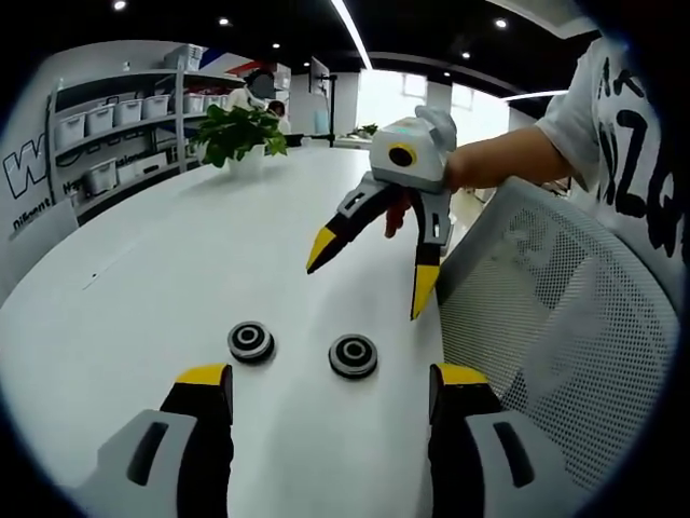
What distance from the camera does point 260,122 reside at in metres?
0.669

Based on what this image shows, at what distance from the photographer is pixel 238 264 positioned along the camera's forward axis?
0.312m

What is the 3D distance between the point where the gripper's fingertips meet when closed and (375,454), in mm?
88

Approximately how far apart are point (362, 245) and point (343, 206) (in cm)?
15.3

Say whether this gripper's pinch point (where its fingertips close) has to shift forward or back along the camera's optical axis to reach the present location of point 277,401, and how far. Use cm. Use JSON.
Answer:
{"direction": "forward", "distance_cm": 4.3}

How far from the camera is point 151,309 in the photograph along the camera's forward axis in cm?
21.9

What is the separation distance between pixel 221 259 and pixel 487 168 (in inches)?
16.25

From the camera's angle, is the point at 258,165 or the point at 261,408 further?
the point at 258,165

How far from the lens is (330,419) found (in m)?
0.150

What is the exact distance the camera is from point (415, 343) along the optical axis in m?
0.218

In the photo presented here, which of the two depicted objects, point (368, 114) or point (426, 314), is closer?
point (426, 314)

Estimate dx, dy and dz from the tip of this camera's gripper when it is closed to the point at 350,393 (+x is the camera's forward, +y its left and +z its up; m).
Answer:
(0.055, -0.006, -0.052)

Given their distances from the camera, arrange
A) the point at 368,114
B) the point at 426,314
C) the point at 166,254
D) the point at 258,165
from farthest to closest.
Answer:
1. the point at 368,114
2. the point at 258,165
3. the point at 166,254
4. the point at 426,314

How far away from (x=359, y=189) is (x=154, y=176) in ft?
9.219

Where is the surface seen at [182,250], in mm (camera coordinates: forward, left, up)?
(337, 280, 22)

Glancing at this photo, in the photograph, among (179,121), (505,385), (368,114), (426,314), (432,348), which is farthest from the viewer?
(368,114)

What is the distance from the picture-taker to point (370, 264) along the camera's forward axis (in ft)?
1.093

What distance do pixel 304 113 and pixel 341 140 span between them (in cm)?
237.6

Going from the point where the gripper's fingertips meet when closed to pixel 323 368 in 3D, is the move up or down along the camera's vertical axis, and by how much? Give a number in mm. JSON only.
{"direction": "down", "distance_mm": 36}

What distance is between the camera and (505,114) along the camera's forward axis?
3.543 m

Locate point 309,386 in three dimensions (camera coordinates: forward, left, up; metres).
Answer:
(0.174, 0.026, -0.106)

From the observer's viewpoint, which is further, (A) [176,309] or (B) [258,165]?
(B) [258,165]

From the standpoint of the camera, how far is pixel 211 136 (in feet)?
1.987

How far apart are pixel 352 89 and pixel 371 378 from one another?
587.6 cm

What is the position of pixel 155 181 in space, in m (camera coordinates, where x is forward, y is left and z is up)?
(1.885, 2.139, 0.943)

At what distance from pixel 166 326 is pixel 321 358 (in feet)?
0.610

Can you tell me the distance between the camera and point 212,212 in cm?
48.8
